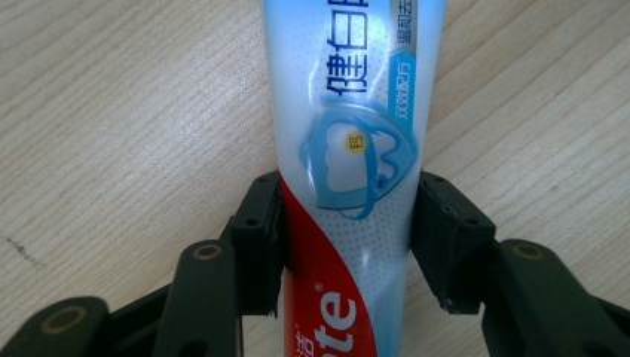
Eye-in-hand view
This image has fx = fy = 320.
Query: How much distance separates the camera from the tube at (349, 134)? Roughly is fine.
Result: 3 inches.
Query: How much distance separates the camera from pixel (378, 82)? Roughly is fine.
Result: 3 inches.
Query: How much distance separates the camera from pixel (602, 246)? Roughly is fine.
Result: 5 inches.
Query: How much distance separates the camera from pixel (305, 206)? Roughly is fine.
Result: 3 inches.
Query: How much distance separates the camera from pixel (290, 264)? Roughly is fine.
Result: 3 inches.
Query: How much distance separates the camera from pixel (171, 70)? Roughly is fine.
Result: 4 inches.
